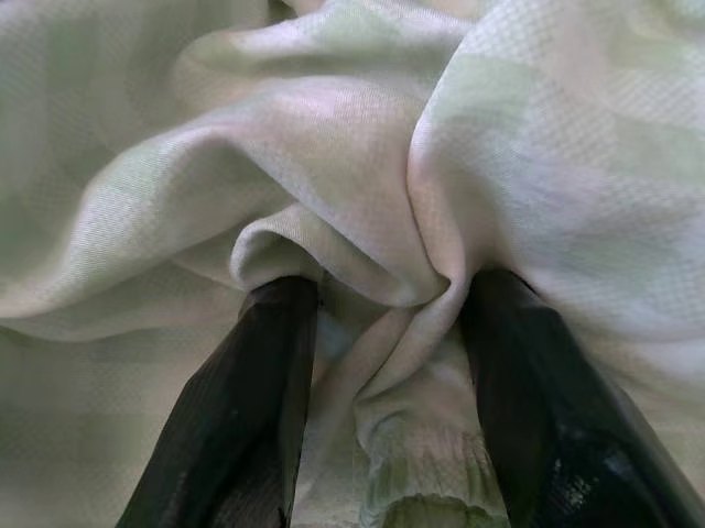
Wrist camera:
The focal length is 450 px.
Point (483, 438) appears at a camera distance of 86 mm.
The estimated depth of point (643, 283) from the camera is 75 mm.
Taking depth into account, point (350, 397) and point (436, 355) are 19 mm apart.
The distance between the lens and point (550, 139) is 64 mm.
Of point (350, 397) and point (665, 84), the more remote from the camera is point (350, 397).
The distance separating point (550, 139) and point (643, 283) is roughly 32 mm.
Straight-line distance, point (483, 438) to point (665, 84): 66 mm.
